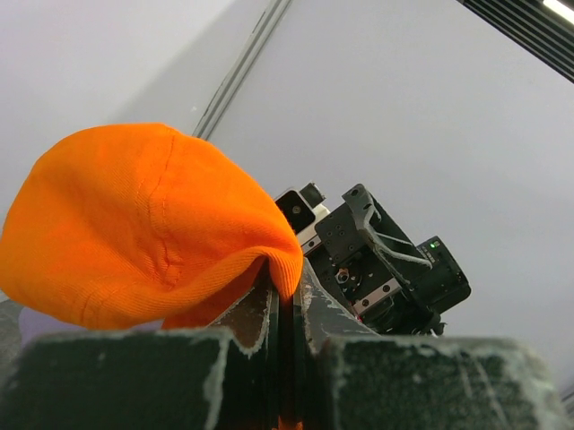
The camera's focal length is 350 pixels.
larger camera distance the fabric at (134, 233) or point (39, 71): point (39, 71)
point (42, 236) camera distance: 136 mm
camera-nearest of point (136, 252) and point (556, 290): point (136, 252)
measured depth of point (255, 171): 880 mm
nearer the camera, point (173, 94) or point (221, 146): point (173, 94)
Euclidean distance point (39, 71) to the fabric at (134, 233): 441 mm
